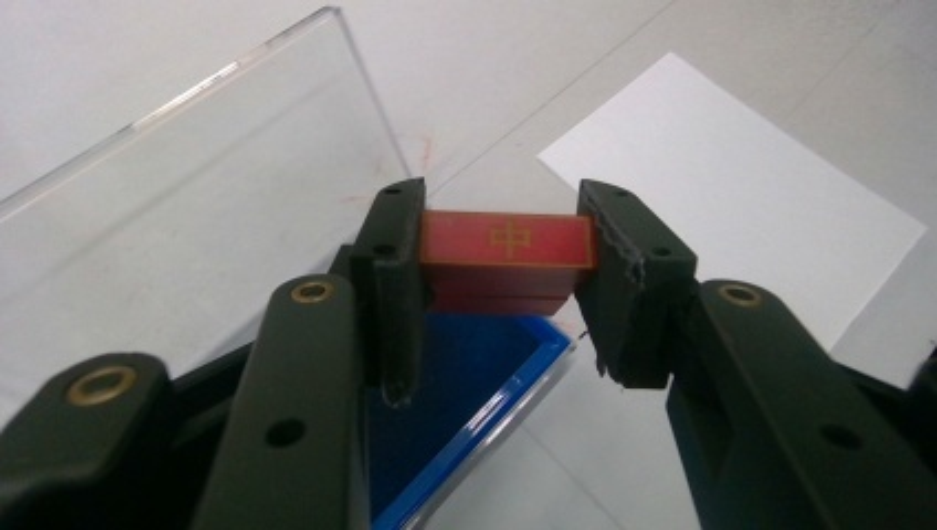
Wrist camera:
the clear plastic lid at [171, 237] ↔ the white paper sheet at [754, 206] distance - 26.6 centimeters
